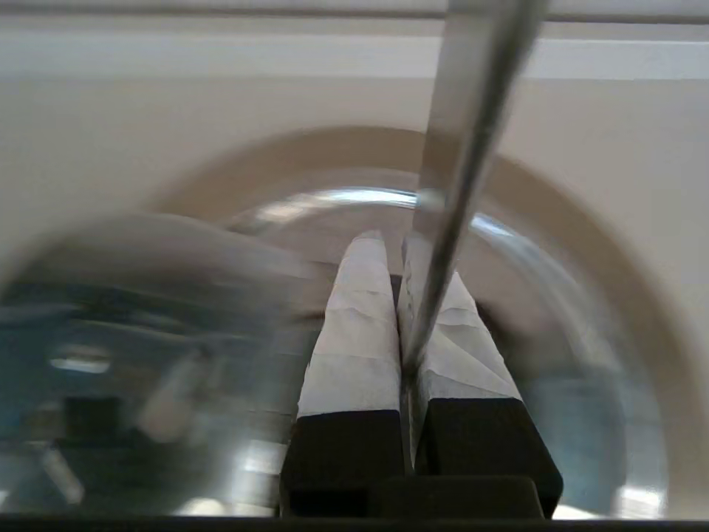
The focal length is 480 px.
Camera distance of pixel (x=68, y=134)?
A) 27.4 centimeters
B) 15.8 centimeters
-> A
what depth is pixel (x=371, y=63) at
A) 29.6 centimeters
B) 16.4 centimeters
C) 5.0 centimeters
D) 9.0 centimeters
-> A
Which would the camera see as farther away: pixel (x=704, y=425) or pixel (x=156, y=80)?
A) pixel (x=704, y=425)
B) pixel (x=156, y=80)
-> B
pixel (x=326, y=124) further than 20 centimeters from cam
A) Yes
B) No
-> A
